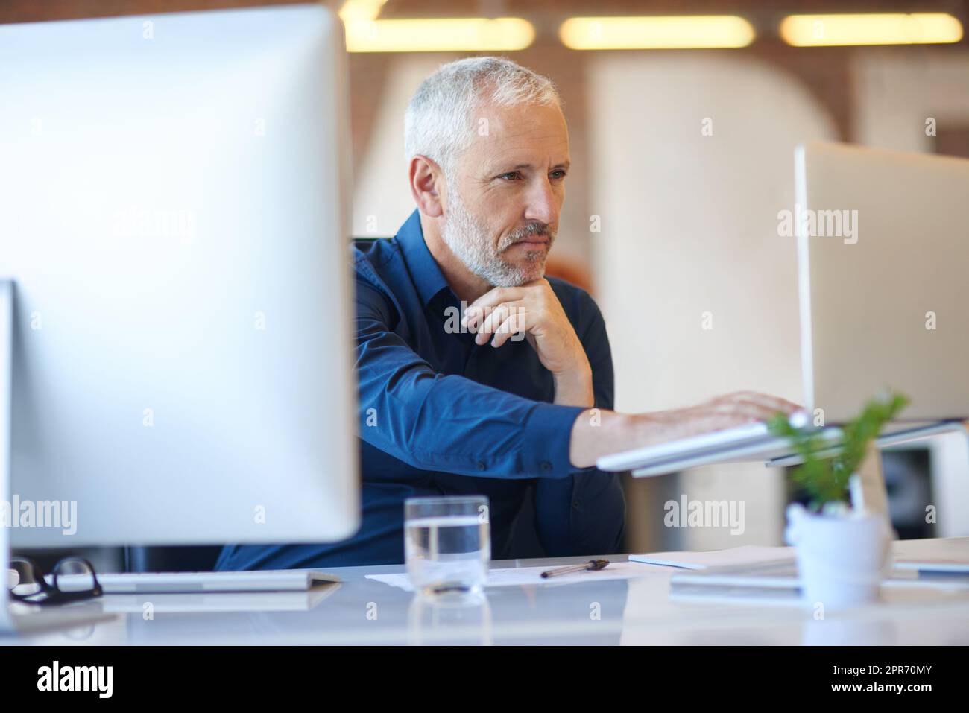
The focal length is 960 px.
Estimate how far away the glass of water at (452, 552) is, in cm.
97.9
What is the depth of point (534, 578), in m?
1.129
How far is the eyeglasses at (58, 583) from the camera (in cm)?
105.2
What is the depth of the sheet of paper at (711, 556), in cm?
124.5
